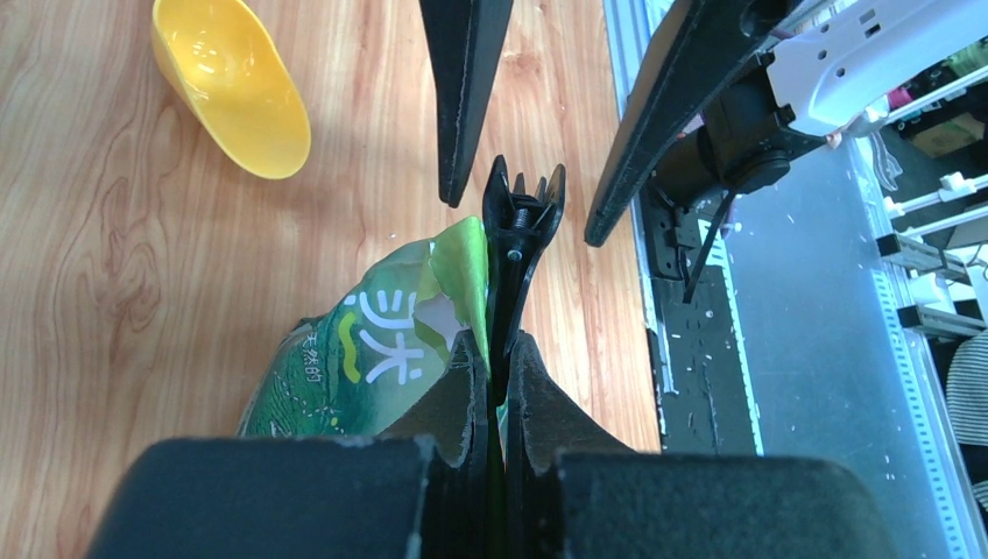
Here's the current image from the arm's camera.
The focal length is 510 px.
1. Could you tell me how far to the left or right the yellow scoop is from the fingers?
My estimate is 16.4 cm to the left.
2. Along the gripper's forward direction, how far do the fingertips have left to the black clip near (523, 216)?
About 3.0 cm.
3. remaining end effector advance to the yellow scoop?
Approx. 20.1 cm.
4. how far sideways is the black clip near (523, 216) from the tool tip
About 0.7 cm to the right.
